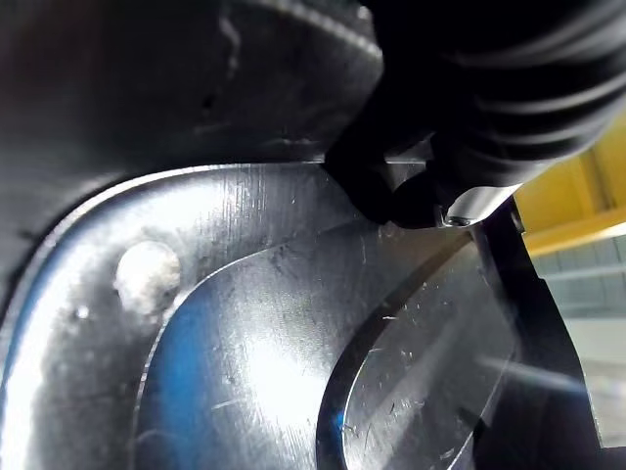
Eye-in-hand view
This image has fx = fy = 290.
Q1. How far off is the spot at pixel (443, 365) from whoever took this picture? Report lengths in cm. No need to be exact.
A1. 17 cm.

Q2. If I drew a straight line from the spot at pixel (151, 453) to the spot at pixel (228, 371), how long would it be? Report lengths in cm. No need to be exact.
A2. 3 cm.

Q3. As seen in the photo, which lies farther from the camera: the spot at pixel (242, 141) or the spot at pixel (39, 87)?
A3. The spot at pixel (242, 141).

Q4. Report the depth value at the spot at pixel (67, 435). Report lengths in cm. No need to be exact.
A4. 8 cm.

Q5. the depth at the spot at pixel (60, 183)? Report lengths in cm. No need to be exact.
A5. 9 cm.

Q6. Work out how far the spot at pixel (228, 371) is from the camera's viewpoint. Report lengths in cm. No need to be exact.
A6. 10 cm.

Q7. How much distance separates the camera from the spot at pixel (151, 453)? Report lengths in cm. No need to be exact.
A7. 9 cm.

